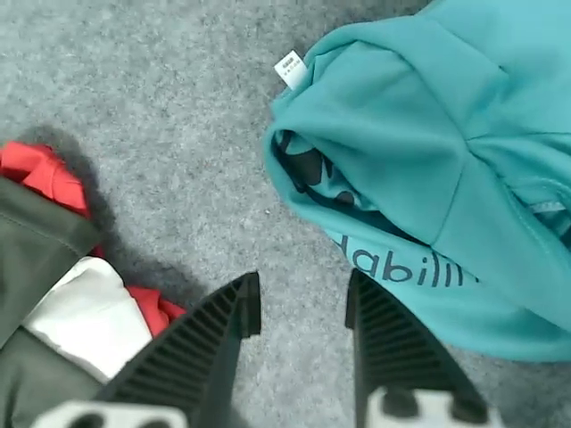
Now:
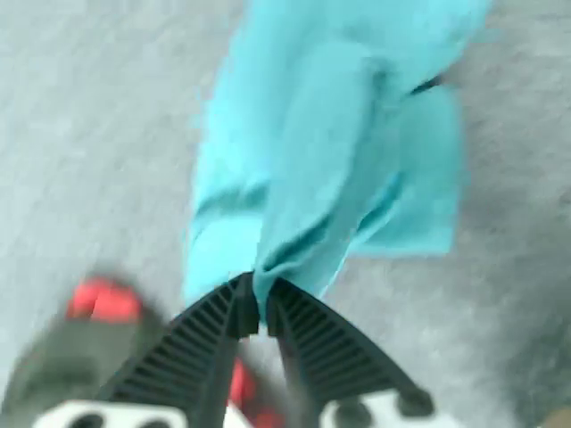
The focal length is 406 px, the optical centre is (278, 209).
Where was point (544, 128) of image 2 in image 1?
out of view
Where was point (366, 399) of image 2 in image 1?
on the gripper
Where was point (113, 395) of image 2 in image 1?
on the gripper
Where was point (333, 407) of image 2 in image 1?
on the gripper
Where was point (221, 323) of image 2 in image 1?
on the gripper
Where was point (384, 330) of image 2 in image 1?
hidden
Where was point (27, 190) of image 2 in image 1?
out of view
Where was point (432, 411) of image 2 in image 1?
on the gripper
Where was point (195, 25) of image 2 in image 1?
out of view
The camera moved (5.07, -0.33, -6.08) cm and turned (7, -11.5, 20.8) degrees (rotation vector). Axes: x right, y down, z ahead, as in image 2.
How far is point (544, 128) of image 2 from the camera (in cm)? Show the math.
In image 1: out of view, so can't triangulate
Estimated depth ≈ 21.3 cm
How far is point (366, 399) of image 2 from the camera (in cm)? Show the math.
In image 1: it moves with the camera, so can't triangulate
Estimated depth ≈ 7.7 cm
